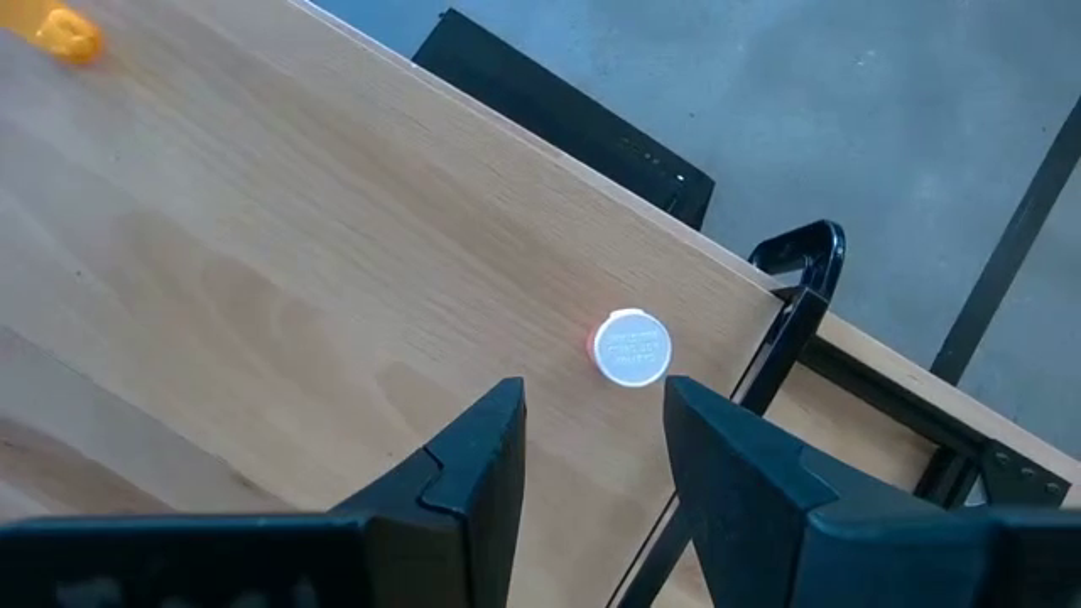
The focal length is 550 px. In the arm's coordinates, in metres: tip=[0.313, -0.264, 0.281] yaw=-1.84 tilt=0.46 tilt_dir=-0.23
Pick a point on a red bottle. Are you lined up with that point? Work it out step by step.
Red bottle: pixel (634, 352)
Where the gripper would land: (579, 376)
Gap right in the picture: about 0.017 m
Gap up in the picture: about 0.011 m
Picture right, in the arm's axes = (cos(yaw), sin(yaw)) = (cos(-1.84), sin(-1.84)) = (-0.266, -0.964)
Picture up, in the arm's axes = (-sin(yaw), cos(yaw)) = (0.964, -0.266)
Move = gap right * picture right + gap up * picture up = 0.017 * (-0.266, -0.964) + 0.011 * (0.964, -0.266) = (0.006, -0.019) m
Goal = tip + move = (0.313, -0.264) + (0.006, -0.019) = (0.319, -0.283) m
Length of the move = sqrt(0.006^2 + (-0.019)^2) = 0.01992 m
Lined up (within 0.02 m)? 0.01992 < 0.02, so yes
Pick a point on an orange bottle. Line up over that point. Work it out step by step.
Orange bottle: pixel (70, 34)
Where the gripper would land: (579, 376)
Gap right in the picture: about -0.226 m
Gap up in the picture: about 0.150 m
Picture right, in the arm's axes = (cos(yaw), sin(yaw)) = (cos(-1.84), sin(-1.84)) = (-0.266, -0.964)
Picture up, in the arm's axes = (-sin(yaw), cos(yaw)) = (0.964, -0.266)
Move = gap right * picture right + gap up * picture up = -0.226 * (-0.266, -0.964) + 0.150 * (0.964, -0.266) = (0.205, 0.178) m
Goal = tip + move = (0.313, -0.264) + (0.205, 0.178) = (0.518, -0.086) m
Length of the move = sqrt(0.205^2 + 0.178^2) = 0.271 m
Lined up already (within 0.02 m)? 0.271 >= 0.02, so no
